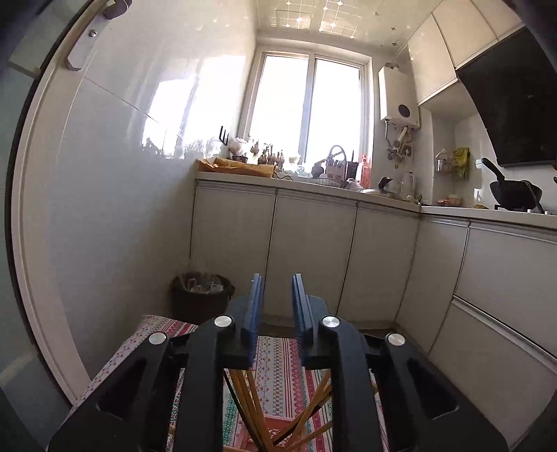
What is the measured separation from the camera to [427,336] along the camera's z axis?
2.470ft

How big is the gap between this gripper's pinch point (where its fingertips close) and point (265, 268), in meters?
0.920

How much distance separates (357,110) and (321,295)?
1564 millimetres

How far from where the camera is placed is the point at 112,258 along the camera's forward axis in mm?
443

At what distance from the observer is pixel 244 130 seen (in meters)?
1.604

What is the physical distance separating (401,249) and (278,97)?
1.521 metres

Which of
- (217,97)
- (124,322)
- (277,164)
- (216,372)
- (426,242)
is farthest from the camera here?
(277,164)

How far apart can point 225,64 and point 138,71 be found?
0.824 m

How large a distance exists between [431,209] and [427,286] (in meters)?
0.388

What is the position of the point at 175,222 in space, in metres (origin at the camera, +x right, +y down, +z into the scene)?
(-0.434, -0.025, 0.831)

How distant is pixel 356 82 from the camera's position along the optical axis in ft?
5.159

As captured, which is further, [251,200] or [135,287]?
[251,200]

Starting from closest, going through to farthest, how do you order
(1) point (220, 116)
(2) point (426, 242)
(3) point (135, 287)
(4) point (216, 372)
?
(4) point (216, 372)
(3) point (135, 287)
(2) point (426, 242)
(1) point (220, 116)

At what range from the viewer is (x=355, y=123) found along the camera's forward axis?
160.8 centimetres

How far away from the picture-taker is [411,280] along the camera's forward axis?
1004 mm

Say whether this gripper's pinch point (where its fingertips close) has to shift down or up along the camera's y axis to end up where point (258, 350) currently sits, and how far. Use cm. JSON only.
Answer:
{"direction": "down", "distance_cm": 25.8}

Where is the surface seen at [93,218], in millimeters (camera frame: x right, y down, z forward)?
(-429, -22, 361)

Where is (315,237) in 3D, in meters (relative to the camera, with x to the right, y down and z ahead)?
(0.178, 0.049, 1.017)

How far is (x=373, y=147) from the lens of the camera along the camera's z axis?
1.498 meters

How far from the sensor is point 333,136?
64.04 inches

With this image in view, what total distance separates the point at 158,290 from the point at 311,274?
27.86 inches

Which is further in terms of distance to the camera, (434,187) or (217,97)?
(434,187)

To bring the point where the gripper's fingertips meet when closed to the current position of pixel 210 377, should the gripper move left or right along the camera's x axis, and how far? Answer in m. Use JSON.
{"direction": "left", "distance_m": 0.020}

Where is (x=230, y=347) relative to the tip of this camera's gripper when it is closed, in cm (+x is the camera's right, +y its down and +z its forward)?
(-1.8, 1.0, -6.1)

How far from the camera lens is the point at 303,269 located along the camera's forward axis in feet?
3.392

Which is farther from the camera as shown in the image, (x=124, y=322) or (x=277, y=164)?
(x=277, y=164)

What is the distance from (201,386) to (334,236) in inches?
39.91
